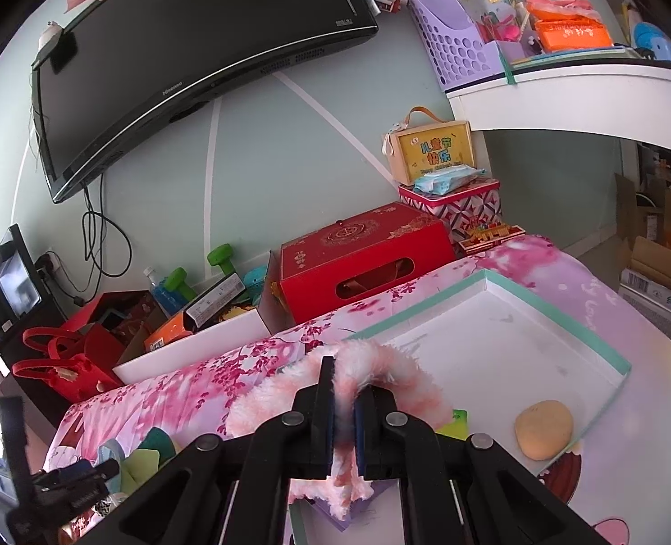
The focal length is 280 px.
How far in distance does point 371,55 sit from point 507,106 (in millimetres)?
383

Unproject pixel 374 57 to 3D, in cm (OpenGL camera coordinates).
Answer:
(10.1, 58.2, -57.6)

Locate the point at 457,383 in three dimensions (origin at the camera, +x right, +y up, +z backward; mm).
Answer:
(118, -105, -234)

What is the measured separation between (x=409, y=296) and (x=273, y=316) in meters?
0.263

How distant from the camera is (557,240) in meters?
0.874

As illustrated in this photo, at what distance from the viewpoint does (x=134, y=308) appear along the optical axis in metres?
0.632

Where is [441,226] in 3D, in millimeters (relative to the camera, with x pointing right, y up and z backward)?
(206, 91, -509)

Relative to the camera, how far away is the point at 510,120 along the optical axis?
42.7cm

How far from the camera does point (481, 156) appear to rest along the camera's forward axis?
2.009ft

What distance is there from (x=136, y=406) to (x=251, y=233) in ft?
1.694

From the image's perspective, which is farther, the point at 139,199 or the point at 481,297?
the point at 139,199

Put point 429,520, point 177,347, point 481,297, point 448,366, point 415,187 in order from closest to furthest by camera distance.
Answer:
1. point 429,520
2. point 448,366
3. point 481,297
4. point 177,347
5. point 415,187

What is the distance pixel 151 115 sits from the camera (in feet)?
1.401

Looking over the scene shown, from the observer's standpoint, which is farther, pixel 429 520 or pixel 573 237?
pixel 573 237

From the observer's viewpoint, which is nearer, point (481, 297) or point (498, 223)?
point (481, 297)

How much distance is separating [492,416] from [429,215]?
443mm

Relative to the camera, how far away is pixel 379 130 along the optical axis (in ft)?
2.187

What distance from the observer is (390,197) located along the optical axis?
29.15 inches

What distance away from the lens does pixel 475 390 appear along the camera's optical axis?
217mm

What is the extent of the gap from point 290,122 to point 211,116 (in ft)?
0.702

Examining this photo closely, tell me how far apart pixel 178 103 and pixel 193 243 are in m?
0.393

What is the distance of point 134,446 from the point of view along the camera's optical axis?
0.911 ft

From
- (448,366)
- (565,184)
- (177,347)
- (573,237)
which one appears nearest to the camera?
(448,366)
